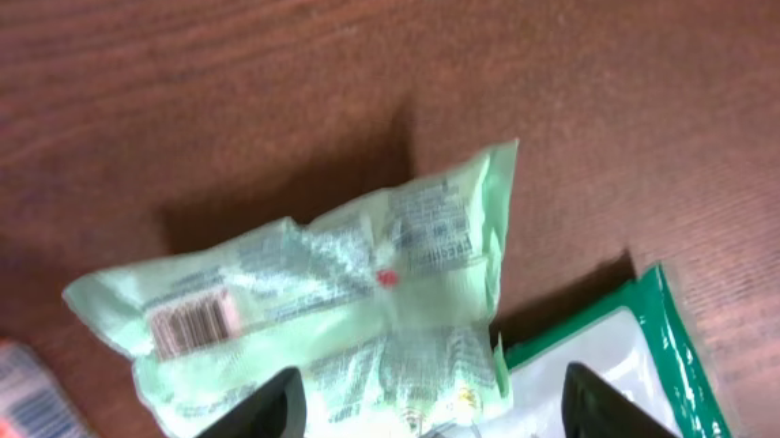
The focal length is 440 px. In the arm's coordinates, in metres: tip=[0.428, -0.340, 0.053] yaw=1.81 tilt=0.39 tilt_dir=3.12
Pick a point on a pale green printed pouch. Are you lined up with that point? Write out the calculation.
Pale green printed pouch: pixel (349, 293)
Where the gripper would land: (426, 359)
Offset right in the picture ≈ -0.020 m
Offset up in the picture ≈ 0.015 m
Picture right, in the arm's axes = (cos(yaw), sin(yaw)) = (cos(1.81), sin(1.81)) = (-0.237, 0.972)
Picture up, in the arm's axes = (-sin(yaw), cos(yaw)) = (-0.972, -0.237)
Move = offset right * picture right + offset up * picture up = -0.020 * (-0.237, 0.972) + 0.015 * (-0.972, -0.237) = (-0.010, -0.023) m
Target = tip + move = (0.428, -0.340) + (-0.010, -0.023) = (0.418, -0.363) m
Length of the move = sqrt((-0.010)^2 + (-0.023)^2) = 0.025 m
Lined up (within 0.02 m)? 0.025 >= 0.02, so no
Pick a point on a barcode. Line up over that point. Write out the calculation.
Barcode: pixel (188, 325)
Where the gripper would land: (426, 359)
Offset right in the picture ≈ -0.063 m
Offset up in the picture ≈ 0.006 m
Picture right, in the arm's axes = (cos(yaw), sin(yaw)) = (cos(1.81), sin(1.81)) = (-0.237, 0.972)
Picture up, in the arm's axes = (-sin(yaw), cos(yaw)) = (-0.972, -0.237)
Move = offset right * picture right + offset up * picture up = -0.063 * (-0.237, 0.972) + 0.006 * (-0.972, -0.237) = (0.009, -0.063) m
Target = tip + move = (0.428, -0.340) + (0.009, -0.063) = (0.437, -0.403) m
Length of the move = sqrt(0.009^2 + (-0.063)^2) = 0.064 m
Already lined up (within 0.02 m)? 0.064 >= 0.02, so no
